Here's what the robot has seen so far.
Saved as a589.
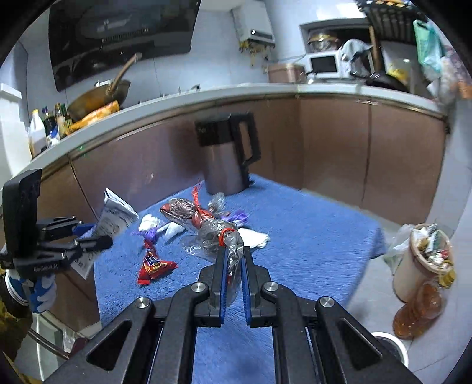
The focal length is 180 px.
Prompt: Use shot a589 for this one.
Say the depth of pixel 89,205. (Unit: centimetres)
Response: 45.7 centimeters

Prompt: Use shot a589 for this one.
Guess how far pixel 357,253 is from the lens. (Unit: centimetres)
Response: 28.0 centimeters

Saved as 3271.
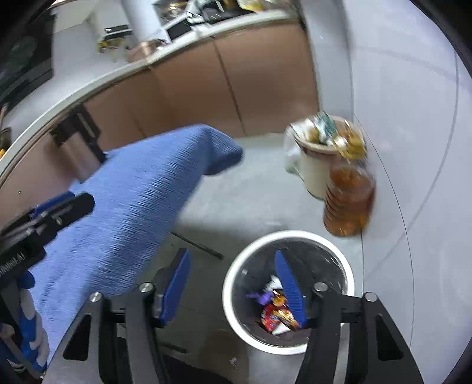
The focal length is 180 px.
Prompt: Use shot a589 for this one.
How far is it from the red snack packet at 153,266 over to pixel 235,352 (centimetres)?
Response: 21.7 centimeters

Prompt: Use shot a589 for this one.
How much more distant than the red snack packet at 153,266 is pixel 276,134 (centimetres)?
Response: 58.9 centimeters

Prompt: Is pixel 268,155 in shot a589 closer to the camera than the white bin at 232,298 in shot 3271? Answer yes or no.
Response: No

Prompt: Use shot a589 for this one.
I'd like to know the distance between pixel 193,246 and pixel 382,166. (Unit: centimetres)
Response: 102.0 centimeters

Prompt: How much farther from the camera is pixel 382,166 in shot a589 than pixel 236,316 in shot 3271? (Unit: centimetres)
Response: 42.1 centimeters

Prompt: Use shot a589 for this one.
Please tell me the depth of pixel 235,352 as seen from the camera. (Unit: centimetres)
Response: 18.6 centimeters

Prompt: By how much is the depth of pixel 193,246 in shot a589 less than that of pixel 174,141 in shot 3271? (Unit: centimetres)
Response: 19.8 centimeters

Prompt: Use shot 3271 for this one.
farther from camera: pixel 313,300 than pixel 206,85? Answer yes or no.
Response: No

